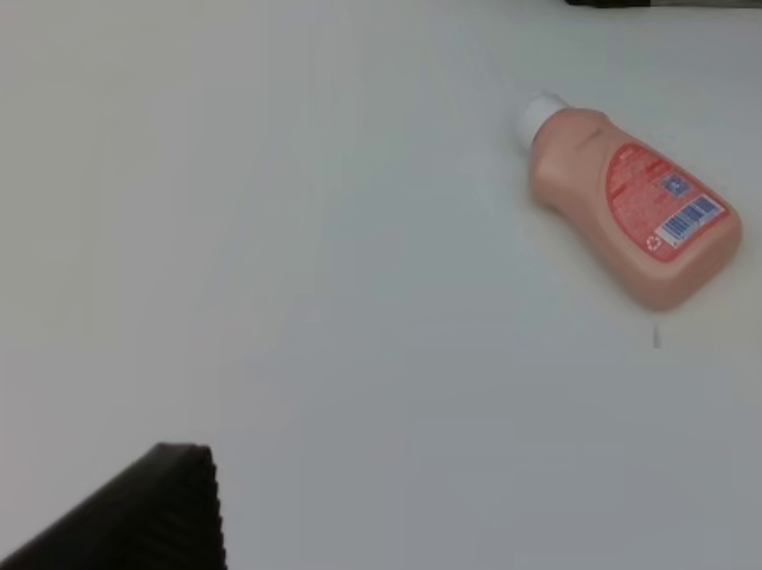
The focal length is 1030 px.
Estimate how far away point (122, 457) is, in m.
0.386
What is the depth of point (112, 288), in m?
0.431
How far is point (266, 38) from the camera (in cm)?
51.8
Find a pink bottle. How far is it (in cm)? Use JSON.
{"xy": [662, 230], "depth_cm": 40.6}
